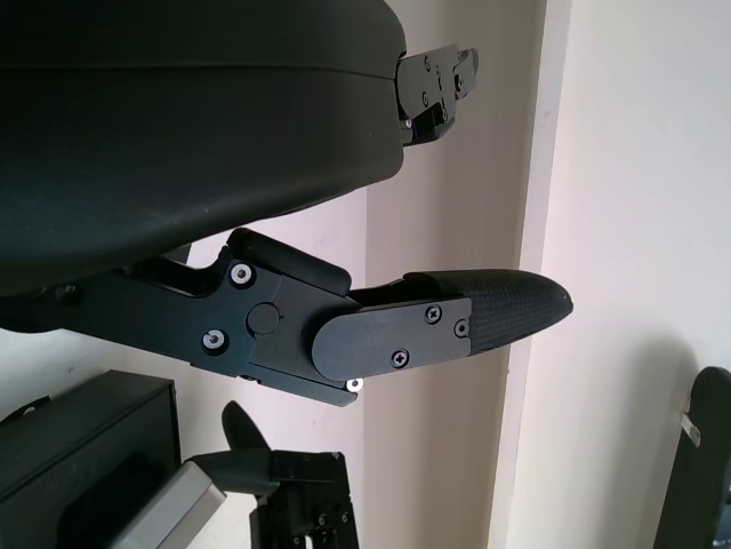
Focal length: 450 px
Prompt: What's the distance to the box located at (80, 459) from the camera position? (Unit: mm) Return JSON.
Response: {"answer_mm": 145}

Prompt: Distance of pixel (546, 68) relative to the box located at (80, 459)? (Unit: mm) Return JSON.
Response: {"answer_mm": 496}

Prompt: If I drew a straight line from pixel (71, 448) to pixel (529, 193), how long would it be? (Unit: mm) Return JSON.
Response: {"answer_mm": 467}

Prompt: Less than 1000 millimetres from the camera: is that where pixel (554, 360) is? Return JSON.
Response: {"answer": true}

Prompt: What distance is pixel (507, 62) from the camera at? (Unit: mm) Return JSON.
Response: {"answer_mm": 493}

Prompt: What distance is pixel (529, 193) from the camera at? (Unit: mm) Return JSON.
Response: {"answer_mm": 491}

